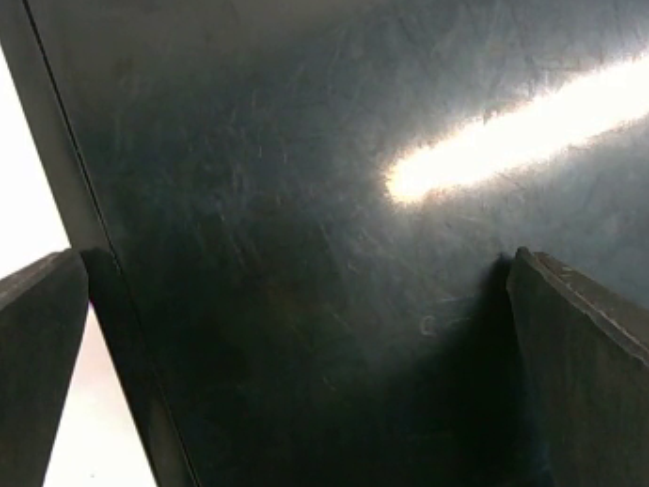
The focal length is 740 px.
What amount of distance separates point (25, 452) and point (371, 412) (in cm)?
6.3

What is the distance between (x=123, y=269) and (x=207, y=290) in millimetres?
17

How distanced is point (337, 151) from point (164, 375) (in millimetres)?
56

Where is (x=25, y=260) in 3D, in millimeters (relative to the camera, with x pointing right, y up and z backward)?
(-133, -7, -330)

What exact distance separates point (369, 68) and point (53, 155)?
6.7 cm

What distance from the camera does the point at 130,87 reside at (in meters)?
0.147

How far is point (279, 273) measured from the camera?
148 mm

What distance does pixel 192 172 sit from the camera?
147 mm

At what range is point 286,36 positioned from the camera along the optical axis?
14.7 cm

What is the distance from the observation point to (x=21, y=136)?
0.330m

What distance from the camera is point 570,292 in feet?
0.387

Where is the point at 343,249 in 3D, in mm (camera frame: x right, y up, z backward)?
(4, -1, -148)

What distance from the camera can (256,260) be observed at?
0.485 feet

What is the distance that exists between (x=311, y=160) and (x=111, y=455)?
0.231m

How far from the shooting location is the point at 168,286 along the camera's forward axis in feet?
0.486

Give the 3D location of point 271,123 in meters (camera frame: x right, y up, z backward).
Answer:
(-0.011, 0.024, -0.147)

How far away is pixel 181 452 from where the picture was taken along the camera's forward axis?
0.150 m

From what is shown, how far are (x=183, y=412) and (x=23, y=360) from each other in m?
0.038
